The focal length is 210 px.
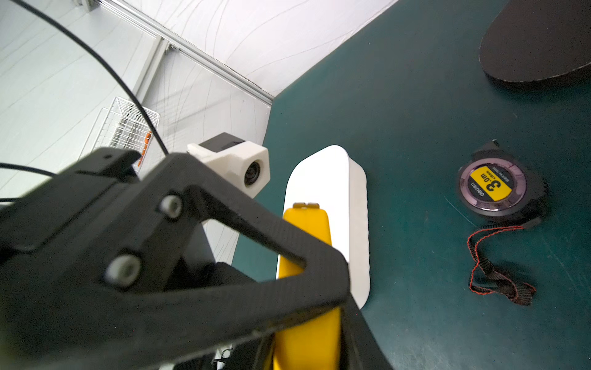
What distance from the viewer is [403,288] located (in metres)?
0.26

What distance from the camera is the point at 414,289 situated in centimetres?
25.2

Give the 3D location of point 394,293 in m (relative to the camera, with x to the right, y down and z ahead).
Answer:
(0.122, 0.136, 0.267)

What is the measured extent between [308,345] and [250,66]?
0.77 meters

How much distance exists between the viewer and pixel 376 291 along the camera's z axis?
0.29 metres

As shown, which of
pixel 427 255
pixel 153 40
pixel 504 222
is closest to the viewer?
pixel 504 222

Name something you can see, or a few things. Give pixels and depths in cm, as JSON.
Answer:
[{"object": "black tape", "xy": [494, 188], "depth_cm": 19.4}]

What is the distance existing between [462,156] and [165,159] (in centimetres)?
31.0

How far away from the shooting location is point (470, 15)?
30.6cm

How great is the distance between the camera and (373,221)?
32.3 cm

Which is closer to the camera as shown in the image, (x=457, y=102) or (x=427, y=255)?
(x=427, y=255)

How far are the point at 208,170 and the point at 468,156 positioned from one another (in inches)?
11.75

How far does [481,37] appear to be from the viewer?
11.15 inches

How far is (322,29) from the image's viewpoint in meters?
0.55

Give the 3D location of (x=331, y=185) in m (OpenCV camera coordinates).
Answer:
(0.059, 0.008, 0.386)

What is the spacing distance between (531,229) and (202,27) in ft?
2.62

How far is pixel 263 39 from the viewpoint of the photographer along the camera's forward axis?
1.988ft
